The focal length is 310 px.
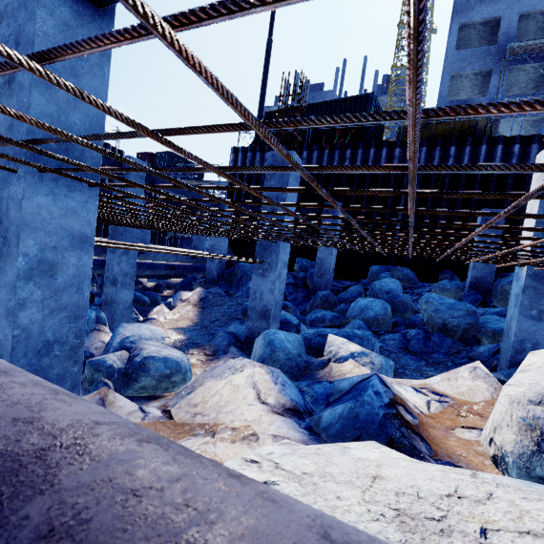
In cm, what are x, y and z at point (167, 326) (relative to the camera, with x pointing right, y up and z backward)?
(-332, -175, -956)

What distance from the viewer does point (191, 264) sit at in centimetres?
1598

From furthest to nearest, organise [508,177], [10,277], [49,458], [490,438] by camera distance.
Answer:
[508,177], [10,277], [490,438], [49,458]

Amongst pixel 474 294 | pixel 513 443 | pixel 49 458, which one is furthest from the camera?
pixel 474 294

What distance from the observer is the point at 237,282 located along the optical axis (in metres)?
13.2

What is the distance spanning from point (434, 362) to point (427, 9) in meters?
7.04

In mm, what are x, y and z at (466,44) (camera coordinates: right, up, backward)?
(17697, 20744, -28850)

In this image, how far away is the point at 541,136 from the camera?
11.1 m

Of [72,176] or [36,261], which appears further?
[36,261]

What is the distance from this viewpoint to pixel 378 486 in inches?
41.3

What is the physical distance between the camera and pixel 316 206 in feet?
7.69

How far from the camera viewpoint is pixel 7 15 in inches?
94.8

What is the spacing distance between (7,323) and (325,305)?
8.98 metres

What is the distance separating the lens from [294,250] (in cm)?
1467

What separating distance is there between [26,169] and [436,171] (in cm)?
275

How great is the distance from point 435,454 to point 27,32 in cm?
432

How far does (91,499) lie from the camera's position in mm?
425

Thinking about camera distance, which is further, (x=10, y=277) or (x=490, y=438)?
(x=10, y=277)

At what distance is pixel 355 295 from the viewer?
34.6ft

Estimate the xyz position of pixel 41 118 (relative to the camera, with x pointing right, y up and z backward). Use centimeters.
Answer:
(-177, 117, -235)

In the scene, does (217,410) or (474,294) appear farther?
(474,294)

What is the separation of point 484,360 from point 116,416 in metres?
6.98

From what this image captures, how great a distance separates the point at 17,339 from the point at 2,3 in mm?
2643
